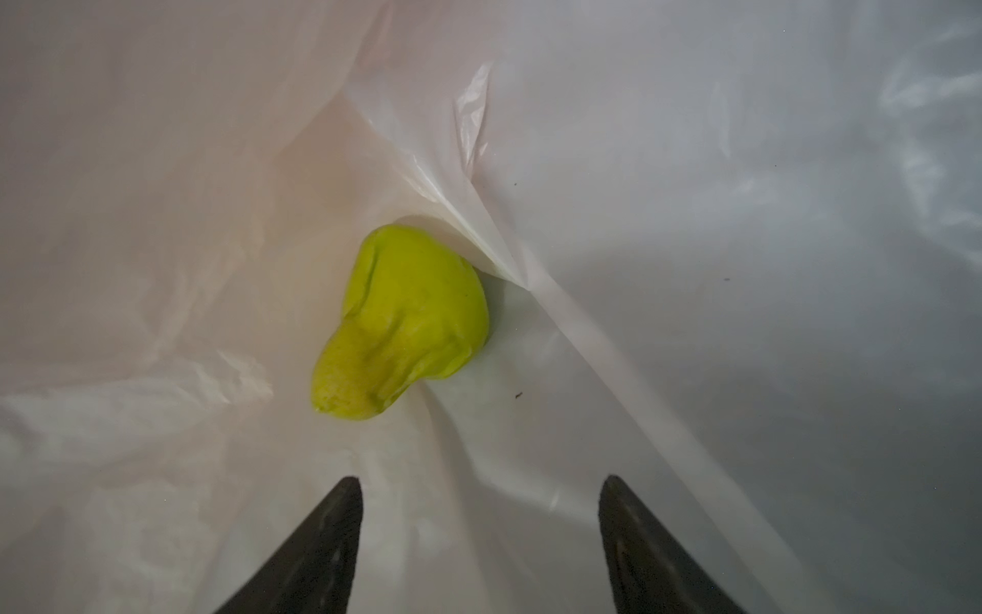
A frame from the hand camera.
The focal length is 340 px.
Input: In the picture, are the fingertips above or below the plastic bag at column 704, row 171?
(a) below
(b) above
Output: a
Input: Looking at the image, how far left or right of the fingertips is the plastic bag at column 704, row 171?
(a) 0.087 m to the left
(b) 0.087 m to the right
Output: b
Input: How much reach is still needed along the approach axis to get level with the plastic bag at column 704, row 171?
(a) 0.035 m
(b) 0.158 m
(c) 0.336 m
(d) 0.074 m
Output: d
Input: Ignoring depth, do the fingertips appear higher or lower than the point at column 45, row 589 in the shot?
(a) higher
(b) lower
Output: a
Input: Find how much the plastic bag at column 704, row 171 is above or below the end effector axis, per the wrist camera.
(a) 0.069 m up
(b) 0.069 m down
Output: a
